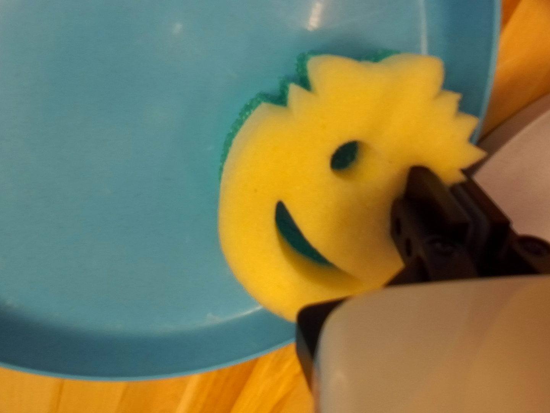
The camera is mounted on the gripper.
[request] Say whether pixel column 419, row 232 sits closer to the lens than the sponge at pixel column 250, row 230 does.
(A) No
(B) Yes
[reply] (B) Yes
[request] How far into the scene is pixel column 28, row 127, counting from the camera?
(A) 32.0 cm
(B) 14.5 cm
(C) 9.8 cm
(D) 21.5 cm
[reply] (B) 14.5 cm
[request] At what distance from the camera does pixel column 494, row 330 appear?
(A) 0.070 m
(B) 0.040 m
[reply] (A) 0.070 m
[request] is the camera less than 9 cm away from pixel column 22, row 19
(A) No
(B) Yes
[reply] (A) No
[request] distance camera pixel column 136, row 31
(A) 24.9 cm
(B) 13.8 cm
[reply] (B) 13.8 cm
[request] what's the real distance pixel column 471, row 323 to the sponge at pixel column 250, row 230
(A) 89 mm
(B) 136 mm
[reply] (A) 89 mm
